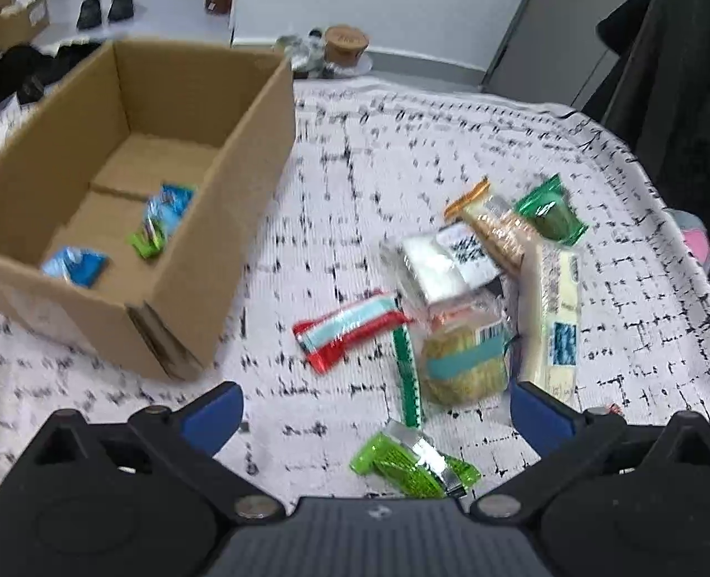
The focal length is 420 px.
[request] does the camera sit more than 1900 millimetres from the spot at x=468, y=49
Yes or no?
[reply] No
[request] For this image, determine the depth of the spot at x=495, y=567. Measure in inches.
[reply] 1.8
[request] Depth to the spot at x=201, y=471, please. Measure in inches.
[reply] 2.7
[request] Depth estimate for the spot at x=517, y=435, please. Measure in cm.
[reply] 23.7
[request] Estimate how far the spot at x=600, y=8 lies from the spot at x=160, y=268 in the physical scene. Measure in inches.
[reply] 48.8
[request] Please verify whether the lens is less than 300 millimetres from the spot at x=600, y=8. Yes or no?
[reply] No
